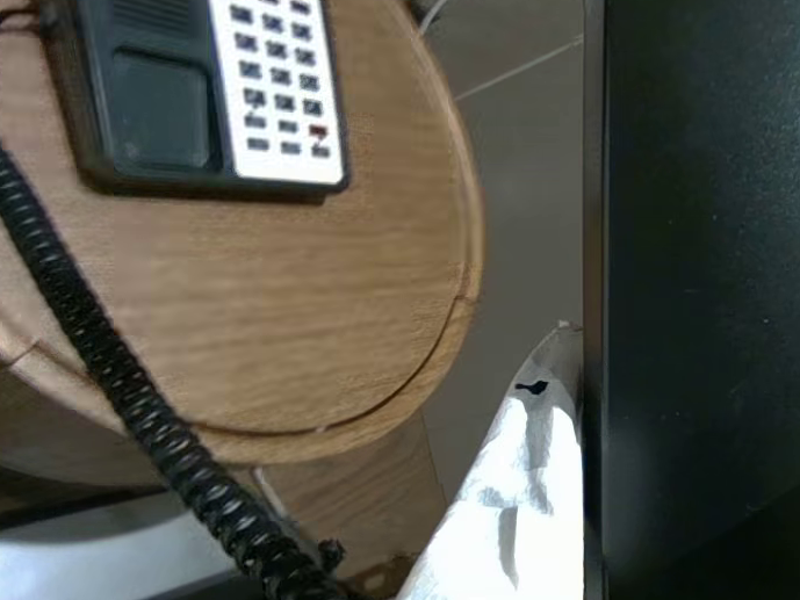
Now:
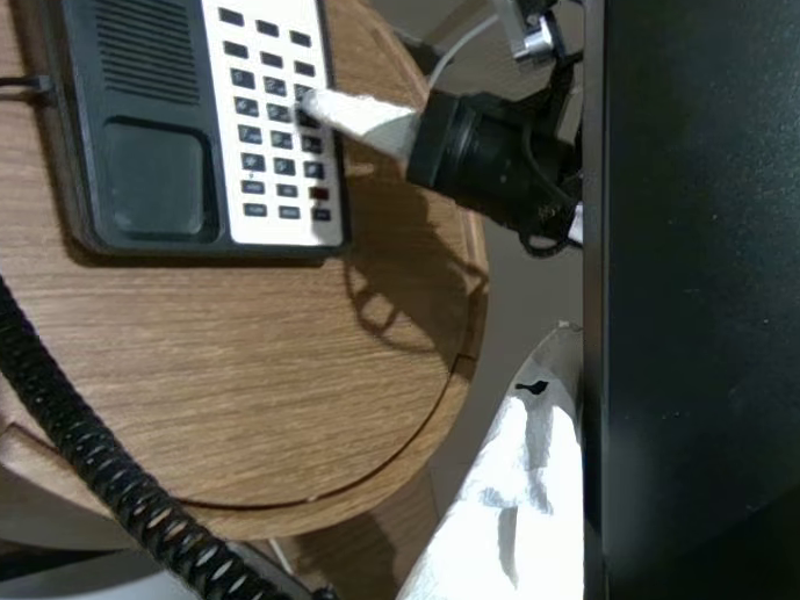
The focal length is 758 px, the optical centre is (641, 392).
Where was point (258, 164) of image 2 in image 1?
[259, 99]
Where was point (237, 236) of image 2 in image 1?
[241, 169]
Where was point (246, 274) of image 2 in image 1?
[251, 208]
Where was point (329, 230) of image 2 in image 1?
[328, 167]
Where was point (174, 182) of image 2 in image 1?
[180, 115]
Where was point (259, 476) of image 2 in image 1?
[270, 404]
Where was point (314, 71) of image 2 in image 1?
[309, 10]
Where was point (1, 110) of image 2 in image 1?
[13, 41]
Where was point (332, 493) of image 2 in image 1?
[340, 424]
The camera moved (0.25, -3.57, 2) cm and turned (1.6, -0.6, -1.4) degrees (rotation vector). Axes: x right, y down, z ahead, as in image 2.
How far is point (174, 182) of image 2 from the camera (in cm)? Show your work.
Same point in image 1: (180, 115)
Lens distortion: too large to triangulate
Estimated depth ≈ 40.1 cm
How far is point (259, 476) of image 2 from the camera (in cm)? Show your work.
Same point in image 1: (270, 404)
Lens distortion: small
Corrected for the turn = (270, 404) rotated by (-1.6, 0.6, 1.4) degrees = (279, 416)
Shift in y = 416 - 476 = -60 px
Pixels from centre = 416 - 392 = 24 px
Depth = (focal length * move down - pixels from centre * move ahead) / shift = (758 * (-3.57) - 24 * 2) / (-60) = (-2706.06 - 48) / (-60) = -2754.06 / (-60) = 45.9 cm
